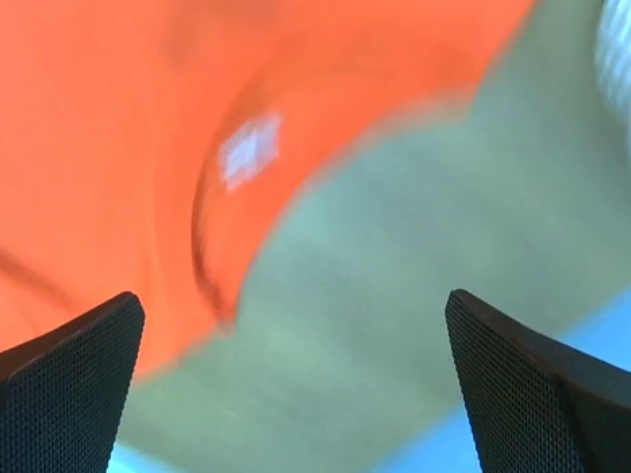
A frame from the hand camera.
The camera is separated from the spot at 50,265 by 28.4 cm.
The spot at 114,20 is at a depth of 22.4 cm.
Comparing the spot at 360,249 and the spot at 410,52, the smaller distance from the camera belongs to the spot at 410,52.
